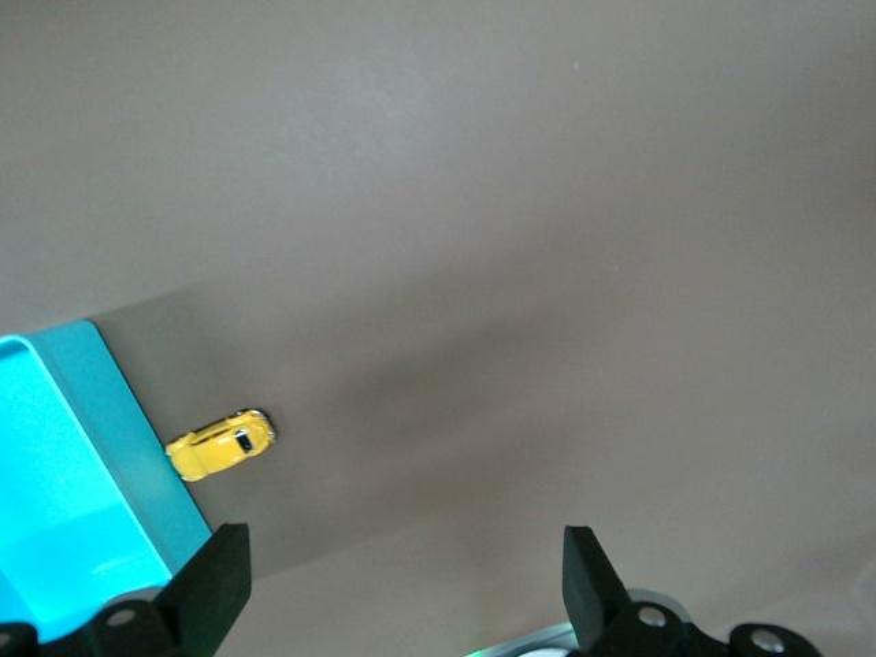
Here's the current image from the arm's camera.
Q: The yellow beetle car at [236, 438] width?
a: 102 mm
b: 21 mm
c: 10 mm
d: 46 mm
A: d
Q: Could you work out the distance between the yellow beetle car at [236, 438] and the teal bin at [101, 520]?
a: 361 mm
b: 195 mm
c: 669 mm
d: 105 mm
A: b
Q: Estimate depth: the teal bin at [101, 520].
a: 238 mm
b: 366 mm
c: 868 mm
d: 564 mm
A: d
